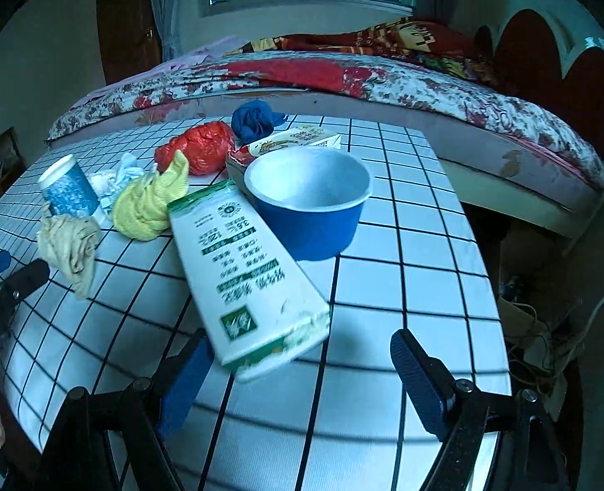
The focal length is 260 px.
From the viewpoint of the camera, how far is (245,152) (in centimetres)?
22.9

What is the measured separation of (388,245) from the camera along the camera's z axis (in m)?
0.181

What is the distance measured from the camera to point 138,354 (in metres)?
0.123

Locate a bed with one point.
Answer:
(382, 82)

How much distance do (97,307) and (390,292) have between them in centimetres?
21.4

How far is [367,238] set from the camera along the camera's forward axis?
18.6 centimetres

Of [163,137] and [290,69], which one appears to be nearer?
[163,137]

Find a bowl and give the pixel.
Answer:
[307, 202]

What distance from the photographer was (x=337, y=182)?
18.4 centimetres

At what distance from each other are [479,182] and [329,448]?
60.2 centimetres

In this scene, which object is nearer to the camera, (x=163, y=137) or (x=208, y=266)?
(x=208, y=266)

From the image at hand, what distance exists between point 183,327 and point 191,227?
6.2cm

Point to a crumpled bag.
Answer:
(71, 243)

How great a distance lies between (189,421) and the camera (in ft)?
0.321

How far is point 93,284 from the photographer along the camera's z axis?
16.0cm

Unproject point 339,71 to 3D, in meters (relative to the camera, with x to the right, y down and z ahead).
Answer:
(0.073, -0.345, 0.412)

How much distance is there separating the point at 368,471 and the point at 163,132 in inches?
20.99

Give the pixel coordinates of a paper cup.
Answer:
(69, 189)

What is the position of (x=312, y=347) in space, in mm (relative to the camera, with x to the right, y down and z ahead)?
(6, 55, 129)

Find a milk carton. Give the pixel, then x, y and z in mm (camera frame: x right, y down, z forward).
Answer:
(249, 276), at (-25, 15, 118)

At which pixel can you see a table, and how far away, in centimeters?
[423,243], 18.1 centimeters

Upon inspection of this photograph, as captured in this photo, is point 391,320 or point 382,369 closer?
point 382,369

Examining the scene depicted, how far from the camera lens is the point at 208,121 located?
0.403 metres
